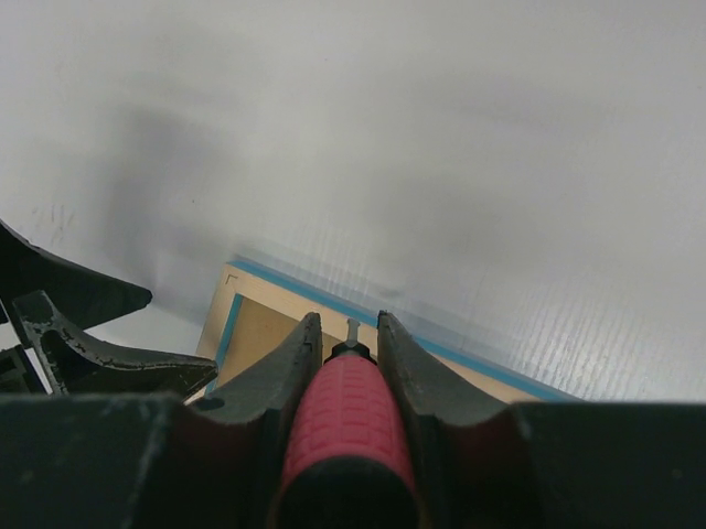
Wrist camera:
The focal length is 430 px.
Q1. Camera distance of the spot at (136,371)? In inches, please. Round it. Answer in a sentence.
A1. From the viewpoint of this photo, the spot at (136,371) is 8 inches away.

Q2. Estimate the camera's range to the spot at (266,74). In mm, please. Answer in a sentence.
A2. The z-distance from the camera to the spot at (266,74) is 279 millimeters.

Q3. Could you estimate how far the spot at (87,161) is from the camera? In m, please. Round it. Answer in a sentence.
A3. The distance from the camera to the spot at (87,161) is 0.33 meters.

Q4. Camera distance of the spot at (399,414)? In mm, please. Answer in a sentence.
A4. Relative to the camera, the spot at (399,414) sits at a depth of 90 millimeters.

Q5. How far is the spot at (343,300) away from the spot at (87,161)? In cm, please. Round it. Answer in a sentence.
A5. The vector from the spot at (343,300) to the spot at (87,161) has a length of 23 centimeters.

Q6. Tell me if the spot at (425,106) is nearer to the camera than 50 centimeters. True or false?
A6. true

